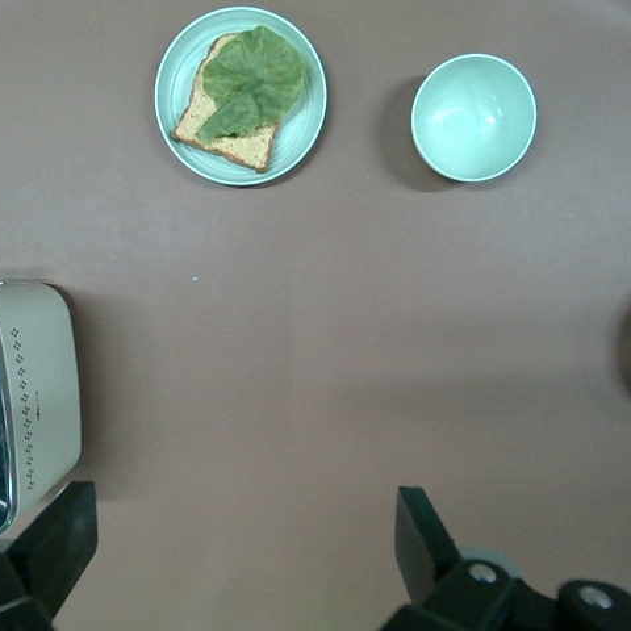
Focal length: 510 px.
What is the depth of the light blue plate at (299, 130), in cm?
58.3
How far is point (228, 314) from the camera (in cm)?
63.6
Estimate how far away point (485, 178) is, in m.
0.567
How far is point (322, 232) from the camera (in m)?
0.622
